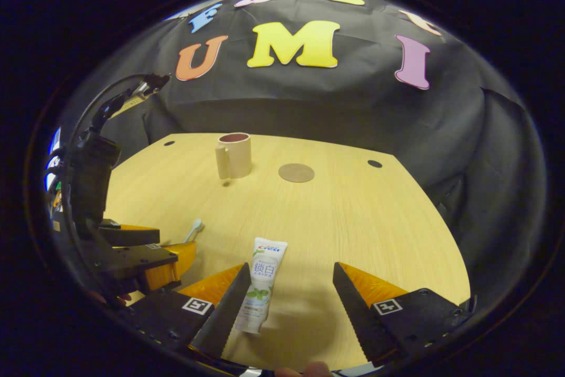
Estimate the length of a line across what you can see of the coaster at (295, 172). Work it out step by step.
Actual size ≈ 9.0 cm
Opposite edges: (278, 170), (313, 174)
Size in pixels = √((313 - 278)² + (174 - 170)²) = 35 px
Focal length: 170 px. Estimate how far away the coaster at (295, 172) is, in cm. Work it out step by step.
Depth = focal length · actual size / size in pixels = 170 · 9.0 / 35 = 43.7 cm
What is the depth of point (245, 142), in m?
0.338
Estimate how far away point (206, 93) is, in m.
0.531
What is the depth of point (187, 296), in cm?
6.7
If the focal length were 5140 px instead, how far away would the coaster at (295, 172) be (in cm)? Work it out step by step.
Depth = focal length · actual size / size in pixels = 5140 · 9.0 / 35 = 1321.7 cm
